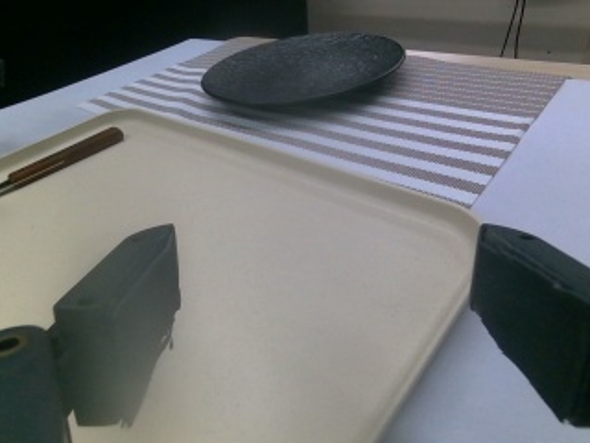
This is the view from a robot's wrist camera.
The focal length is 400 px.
foreground pick, the fork at [10, 185] vs pixel [321, 235] ... Pixel [321, 235].
larger camera distance pixel [200, 174] or pixel [247, 311] ... Pixel [200, 174].
pixel [205, 106] distance from lens ... 407 mm.
camera-to-pixel [107, 266] distance ... 79 mm.
distance from the fork at [10, 185] to pixel [247, 311] ... 250 mm.
